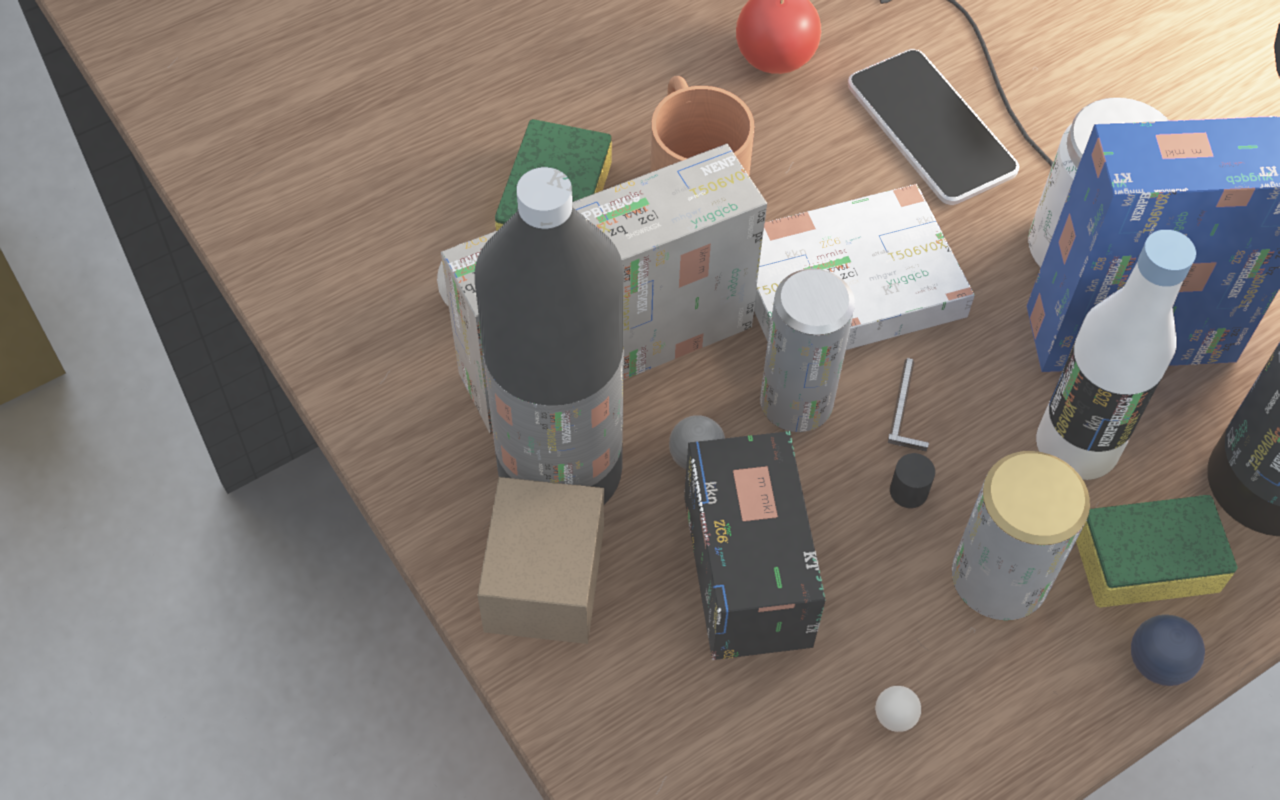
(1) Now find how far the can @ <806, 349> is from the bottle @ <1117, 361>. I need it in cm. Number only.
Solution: 19.8
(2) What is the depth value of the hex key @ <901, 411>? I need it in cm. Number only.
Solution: 119.3
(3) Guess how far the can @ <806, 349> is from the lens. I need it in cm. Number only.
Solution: 109.4
